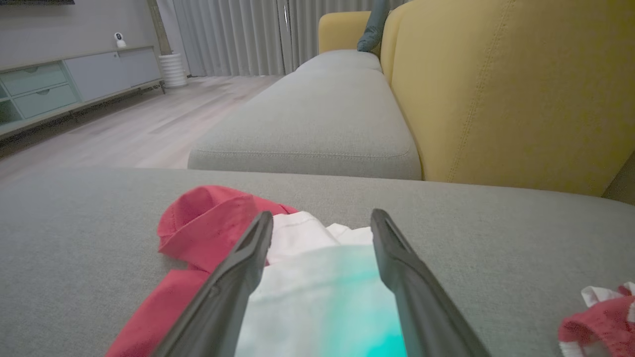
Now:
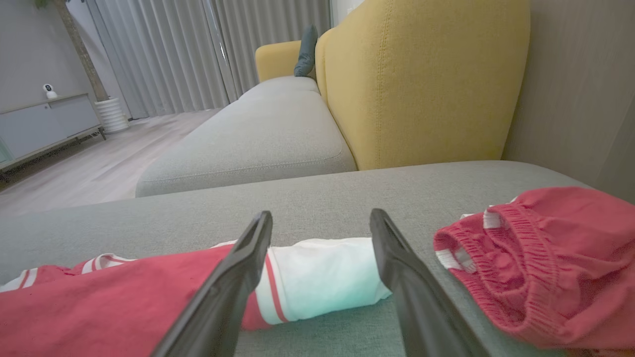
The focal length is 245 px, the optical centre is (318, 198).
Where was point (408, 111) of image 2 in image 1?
[509, 120]
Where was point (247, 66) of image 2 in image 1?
[308, 34]
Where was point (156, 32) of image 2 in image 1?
out of view
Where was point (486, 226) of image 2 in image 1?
[631, 318]
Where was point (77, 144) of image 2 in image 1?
[139, 94]
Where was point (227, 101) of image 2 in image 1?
[282, 69]
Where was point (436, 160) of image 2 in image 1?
[527, 182]
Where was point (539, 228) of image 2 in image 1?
out of view
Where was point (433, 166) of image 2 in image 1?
[532, 195]
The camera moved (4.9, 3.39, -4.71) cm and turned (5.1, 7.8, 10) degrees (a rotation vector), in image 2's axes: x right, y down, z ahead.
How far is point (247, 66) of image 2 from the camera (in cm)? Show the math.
Same point in image 1: (308, 34)
Lens distortion: small
Corrected for the turn = (308, 34) rotated by (-5.1, -7.8, -10) degrees = (250, 67)
Disparity in x = 250 − 247 = 3 px, too small to triangulate
Depth by eye ≈ 331.0 cm
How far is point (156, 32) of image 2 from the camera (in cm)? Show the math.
Same point in image 1: out of view, so can't triangulate
Depth by eye ≈ 300.6 cm
